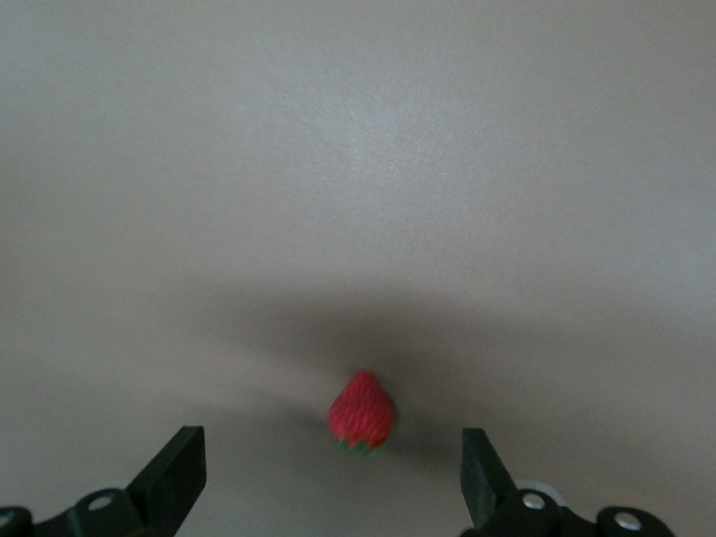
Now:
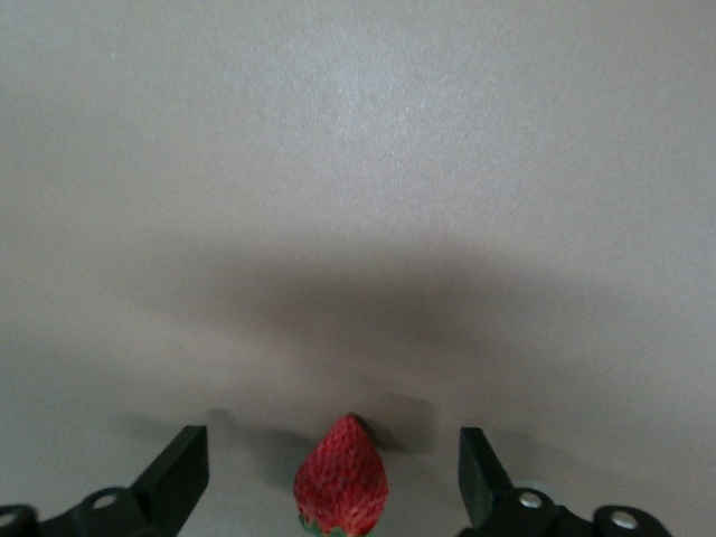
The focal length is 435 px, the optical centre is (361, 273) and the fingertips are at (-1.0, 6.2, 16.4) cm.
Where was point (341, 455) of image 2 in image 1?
[360, 395]
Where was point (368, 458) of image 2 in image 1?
[379, 396]
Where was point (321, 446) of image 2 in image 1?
[345, 390]
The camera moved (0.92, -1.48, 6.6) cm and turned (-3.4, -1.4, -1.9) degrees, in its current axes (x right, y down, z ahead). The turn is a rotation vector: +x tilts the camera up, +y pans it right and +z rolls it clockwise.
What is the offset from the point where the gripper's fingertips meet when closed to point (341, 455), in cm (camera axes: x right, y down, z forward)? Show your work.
Same point in image 1: (360, 395)
Lens distortion: small
With the camera's turn undone = (360, 395) rotated by (3.4, 1.4, 1.9) degrees = (367, 368)
Disparity in y = 368 − 455 = -87 px
Pixels from centre = 368 − 273 = 95 px
Depth = (focal length × move down − pixels from centre × move ahead) / disparity = (435 × (-1.48) − 95 × 6.6) / (-87) = (-643.8 − 627) / (-87) = -1270.8 / (-87) = 14.6 cm
Right of the camera = (x − centre x) × depth / focal length = (341 − 361) × 14.6 / 435 = -0.7 cm
Down from the camera = (y − centre y) × depth / focal length = (455 − 273) × 14.6 / 435 = 6.1 cm
From the fingertips = (right, down, depth) − fingertips = (-0.7, 6.1, 14.6) − (-1.0, 6.2, 16.4) = (0.3, -0.1, -1.8) cm
Between the fingers? yes
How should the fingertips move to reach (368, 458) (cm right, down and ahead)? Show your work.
Same point in image 1: (379, 396)
Lens distortion: small
With the camera's turn undone = (379, 396) rotated by (3.4, 1.4, 1.9) degrees = (386, 369)
Disparity in y = 369 − 458 = -89 px
Pixels from centre = 369 − 273 = 96 px
Depth = (focal length × move down − pixels from centre × move ahead) / disparity = (435 × (-1.48) − 96 × 6.6) / (-89) = (-643.8 − 633.6) / (-89) = -1277.4 / (-89) = 14.4 cm
Right of the camera = (x − centre x) × depth / focal length = (368 − 361) × 14.4 / 435 = 0.2 cm
Down from the camera = (y − centre y) × depth / focal length = (458 − 273) × 14.4 / 435 = 6.1 cm
From the fingertips = (right, down, depth) − fingertips = (0.2, 6.1, 14.4) − (-1.0, 6.2, 16.4) = (1.2, -0.1, -2.0) cm
Between the fingers? yes
